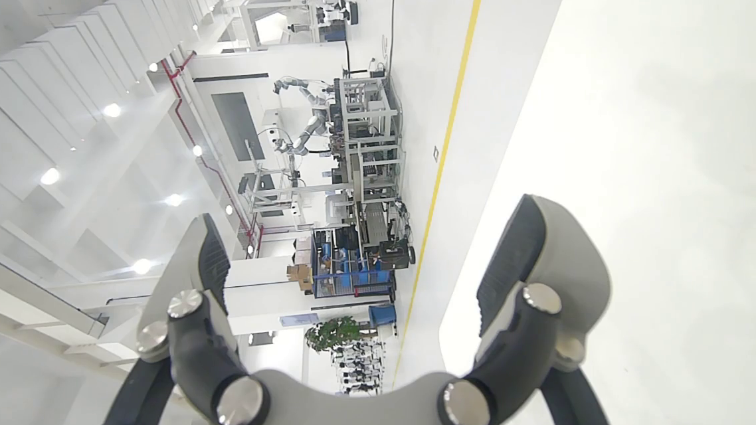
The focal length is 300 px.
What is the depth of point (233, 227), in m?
7.21
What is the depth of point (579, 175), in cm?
27.6
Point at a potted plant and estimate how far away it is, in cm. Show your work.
Position in the image: (334, 333)
Endpoints: (306, 342), (361, 324)
Size in pixels = sqrt((361 - 306)^2 + (342 - 324)^2) = 58 px
True size: about 113.8 cm
Depth = focal length * true size / size in pixels = 300 * 113.8 / 58 = 588.6 cm
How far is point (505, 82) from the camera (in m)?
1.55
